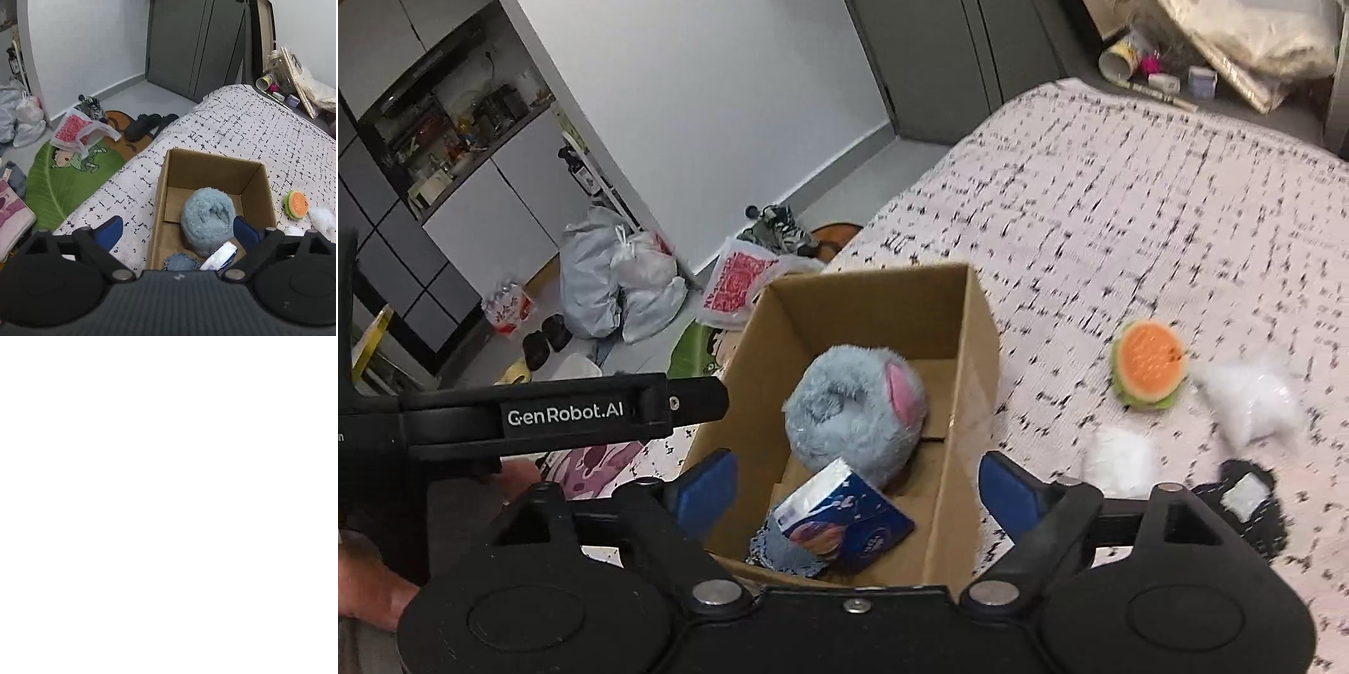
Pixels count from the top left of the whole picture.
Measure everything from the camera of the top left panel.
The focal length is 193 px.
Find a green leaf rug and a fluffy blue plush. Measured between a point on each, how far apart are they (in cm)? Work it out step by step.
Green leaf rug: pixel (64, 181), depth ≈ 83.7 cm
Fluffy blue plush: pixel (207, 218), depth ≈ 25.6 cm
Offset across the image ≈ 61.1 cm
Depth offset = 83.7 - 25.6 = 58.1 cm
Distance = sqrt(offset across the image^2 + depth offset^2) = sqrt(61.1^2 + 58.1^2) = 84.3 cm
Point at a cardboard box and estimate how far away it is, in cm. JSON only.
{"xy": [213, 165], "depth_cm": 30.3}
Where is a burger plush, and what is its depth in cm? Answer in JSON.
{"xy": [296, 204], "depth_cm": 32.2}
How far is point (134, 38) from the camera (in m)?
1.180
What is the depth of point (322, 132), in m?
0.552
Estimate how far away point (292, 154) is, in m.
0.464
